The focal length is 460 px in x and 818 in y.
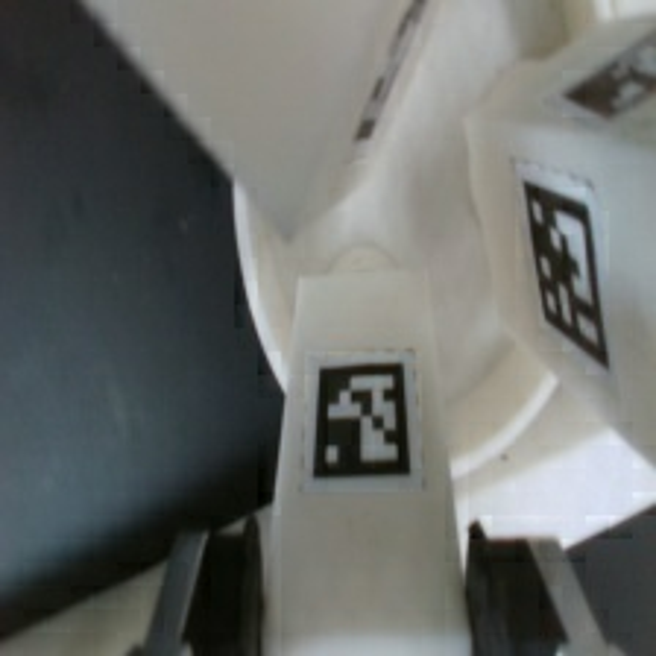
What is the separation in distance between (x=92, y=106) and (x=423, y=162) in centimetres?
10.6

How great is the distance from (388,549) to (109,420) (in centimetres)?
13.6

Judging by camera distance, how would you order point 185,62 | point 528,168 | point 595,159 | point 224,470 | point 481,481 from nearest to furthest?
point 185,62 < point 595,159 < point 528,168 < point 481,481 < point 224,470

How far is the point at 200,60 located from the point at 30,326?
138 millimetres

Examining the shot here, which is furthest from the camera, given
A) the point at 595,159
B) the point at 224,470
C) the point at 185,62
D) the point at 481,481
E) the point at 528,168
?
the point at 224,470

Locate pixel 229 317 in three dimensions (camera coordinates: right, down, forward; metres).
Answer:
(-0.036, -0.001, 0.164)

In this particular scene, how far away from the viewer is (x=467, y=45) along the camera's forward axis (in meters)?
0.138

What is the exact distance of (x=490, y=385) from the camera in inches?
5.97

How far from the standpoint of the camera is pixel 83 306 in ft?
0.538

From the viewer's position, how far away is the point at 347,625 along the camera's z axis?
0.227 feet

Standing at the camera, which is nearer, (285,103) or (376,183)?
(285,103)

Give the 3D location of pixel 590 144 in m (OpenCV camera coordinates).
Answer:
(0.047, -0.018, 0.085)

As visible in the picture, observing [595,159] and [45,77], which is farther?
[45,77]

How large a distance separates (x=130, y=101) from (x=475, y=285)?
0.117 metres

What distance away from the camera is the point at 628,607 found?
18.7cm

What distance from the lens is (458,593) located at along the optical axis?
0.070 m

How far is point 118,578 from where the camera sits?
18.8cm

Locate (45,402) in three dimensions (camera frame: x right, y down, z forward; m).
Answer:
(-0.106, 0.017, 0.172)

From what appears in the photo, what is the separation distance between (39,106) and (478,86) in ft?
0.456

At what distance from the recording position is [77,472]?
0.585 feet

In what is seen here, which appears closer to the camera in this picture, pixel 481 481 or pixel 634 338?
pixel 634 338

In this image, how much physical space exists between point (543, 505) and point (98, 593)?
6.70 inches

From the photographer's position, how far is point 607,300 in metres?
0.088
